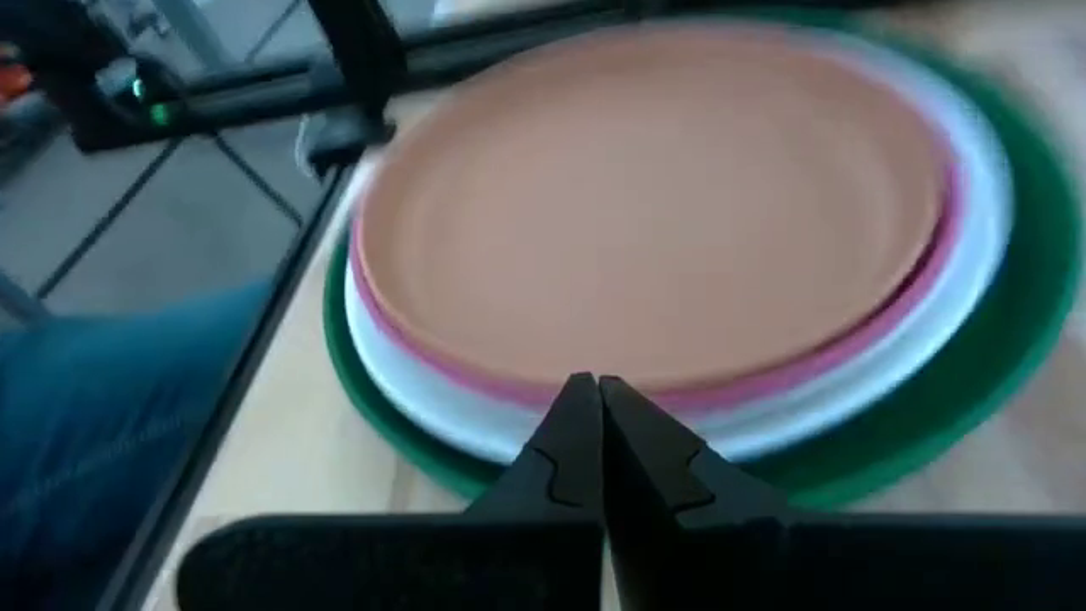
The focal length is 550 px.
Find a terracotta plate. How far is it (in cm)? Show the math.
Position in the image: (650, 214)
Edge pixels: (365, 208), (939, 208)
Size in the image = 939 − 365 = 574 px
Actual size ≈ 19.9 cm
Distance from the camera = focal length × actual size / size in the image = 550 × 19.9 / 574 = 19.1 cm
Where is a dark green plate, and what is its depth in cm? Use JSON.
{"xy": [888, 442], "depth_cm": 13.6}
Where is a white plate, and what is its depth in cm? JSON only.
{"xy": [484, 425], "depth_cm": 15.6}
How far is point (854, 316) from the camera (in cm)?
14.6
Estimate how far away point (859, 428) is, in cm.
14.2
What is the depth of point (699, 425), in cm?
14.3
